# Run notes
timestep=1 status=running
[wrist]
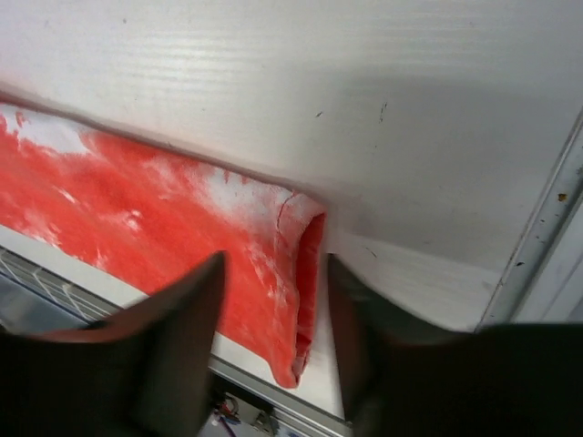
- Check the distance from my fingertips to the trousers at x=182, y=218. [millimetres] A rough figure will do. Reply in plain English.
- Around 74 mm to the trousers at x=182, y=218.
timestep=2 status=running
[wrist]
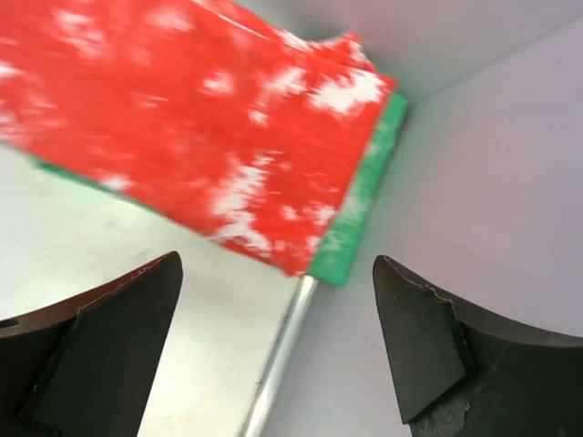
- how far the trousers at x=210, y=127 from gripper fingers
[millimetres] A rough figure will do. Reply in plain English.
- 210 mm from the fingertips.
